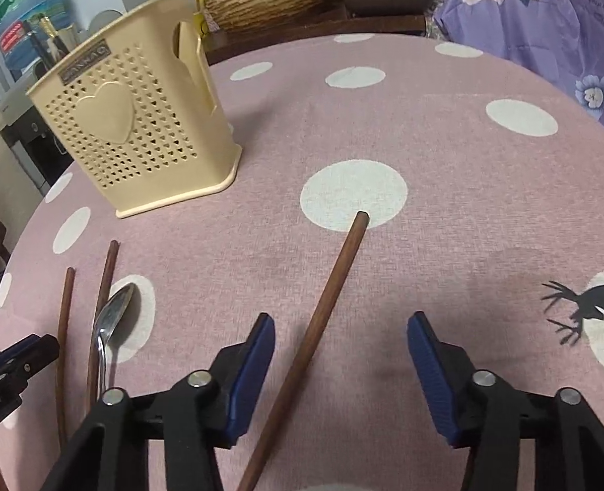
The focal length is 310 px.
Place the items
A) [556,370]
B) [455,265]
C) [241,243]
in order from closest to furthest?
[556,370], [455,265], [241,243]

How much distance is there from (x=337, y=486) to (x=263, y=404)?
0.052 meters

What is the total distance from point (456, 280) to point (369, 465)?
0.099m

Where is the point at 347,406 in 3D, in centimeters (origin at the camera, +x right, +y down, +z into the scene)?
(1.8, 7.1, 12.2)

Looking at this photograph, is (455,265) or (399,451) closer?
(399,451)

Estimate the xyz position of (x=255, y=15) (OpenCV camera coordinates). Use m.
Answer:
(-0.135, -0.564, 0.609)

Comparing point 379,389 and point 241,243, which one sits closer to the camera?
point 379,389

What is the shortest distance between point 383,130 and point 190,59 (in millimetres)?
162

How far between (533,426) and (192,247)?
8.36 inches

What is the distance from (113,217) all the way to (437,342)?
0.992 feet

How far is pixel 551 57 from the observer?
408 mm

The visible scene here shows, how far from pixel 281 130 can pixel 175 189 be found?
0.364ft

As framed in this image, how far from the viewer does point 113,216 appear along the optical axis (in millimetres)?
272

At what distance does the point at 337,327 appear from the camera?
0.147 m

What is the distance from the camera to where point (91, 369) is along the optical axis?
162mm

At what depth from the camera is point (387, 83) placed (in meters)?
0.295

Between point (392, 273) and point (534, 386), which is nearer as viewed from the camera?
point (534, 386)

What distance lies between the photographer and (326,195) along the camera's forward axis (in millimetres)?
205

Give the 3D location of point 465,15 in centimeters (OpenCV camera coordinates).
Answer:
(32.8, -49.1, 45.3)

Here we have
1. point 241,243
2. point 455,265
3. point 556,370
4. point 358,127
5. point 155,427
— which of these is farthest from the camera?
point 358,127

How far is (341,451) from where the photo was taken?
0.110 meters

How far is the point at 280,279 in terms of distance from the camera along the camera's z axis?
0.569 feet

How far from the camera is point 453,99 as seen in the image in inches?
9.77
